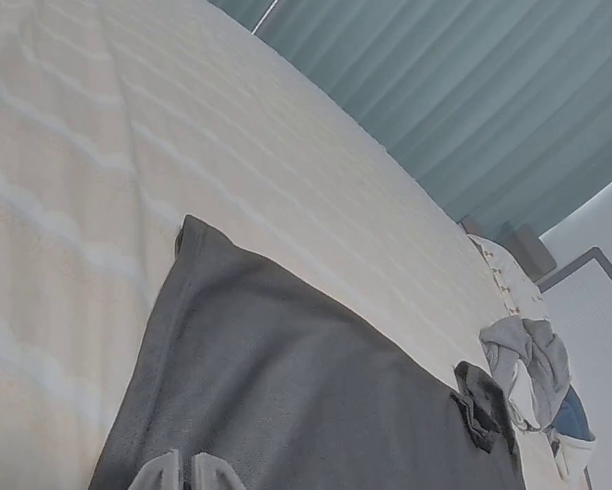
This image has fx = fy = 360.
Question: If I'm looking through this camera, how far away is pixel <428, 452> (cm)? Number only.
Answer: 31.6

Question: Can you tell me whether pixel <161, 337> or pixel <413, 54> is closer to the camera?
Answer: pixel <161, 337>

Question: In terms of depth, which comes first from the camera: pixel <281, 39> or pixel <312, 270>?
Answer: pixel <312, 270>

Question: Determine the distance from pixel <312, 270> to pixel <161, 337>. In cm, please. Number only.
Answer: 20.0

Question: Estimate how far from the lens pixel <447, 186> is. In cm, please. Number only.
Answer: 180.7

Question: I'm wondering how far pixel <413, 54> is from pixel <67, 79>. In cm, please. Number only.
Answer: 154.2

